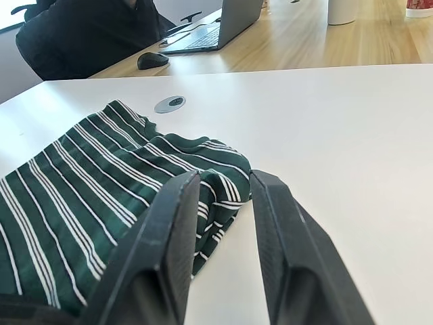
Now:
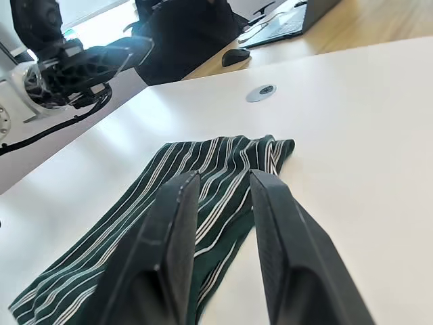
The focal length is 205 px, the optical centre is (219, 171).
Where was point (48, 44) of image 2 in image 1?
out of view
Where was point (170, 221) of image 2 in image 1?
on the gripper
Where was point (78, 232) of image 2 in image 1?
out of view
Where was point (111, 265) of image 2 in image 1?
on the gripper
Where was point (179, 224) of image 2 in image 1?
on the gripper
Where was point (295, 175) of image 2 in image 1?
hidden
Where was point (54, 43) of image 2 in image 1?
out of view
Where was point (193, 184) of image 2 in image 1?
on the gripper
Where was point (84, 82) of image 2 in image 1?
out of view
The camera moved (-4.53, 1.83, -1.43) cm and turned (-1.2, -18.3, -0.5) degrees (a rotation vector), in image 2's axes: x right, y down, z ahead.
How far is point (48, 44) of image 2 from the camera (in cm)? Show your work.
In image 1: out of view, so can't triangulate
Depth ≈ 22.1 cm
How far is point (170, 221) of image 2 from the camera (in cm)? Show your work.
In image 1: it moves with the camera, so can't triangulate
Depth ≈ 6.1 cm
